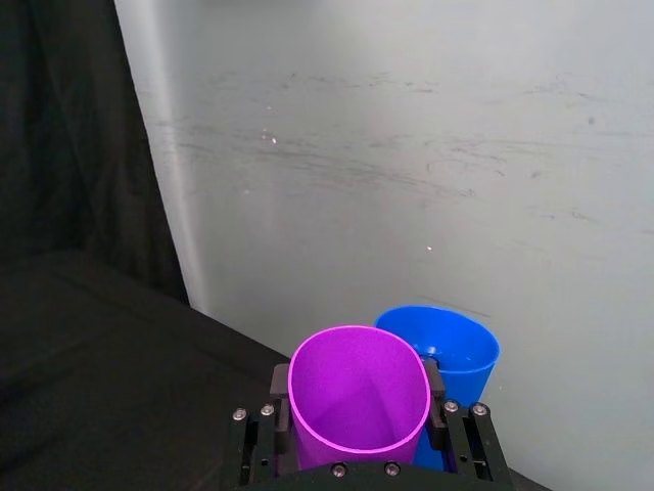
Operator: depth of pixel <632, 103>
Robot: about 432 mm
Operator: Please determine how far apart pixel <90, 456> and pixel <613, 267> are.
Robot: about 601 mm
Operator: What's the distance from my viewpoint to pixel <557, 73>?
Robot: about 462 mm
